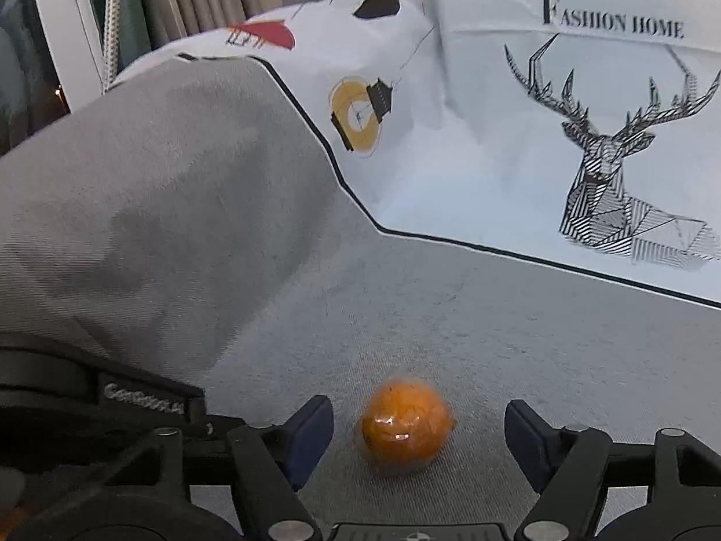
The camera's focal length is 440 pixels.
width across the plastic-wrapped orange:
3.8cm
distance camera to the plastic-wrapped orange:
17.6cm
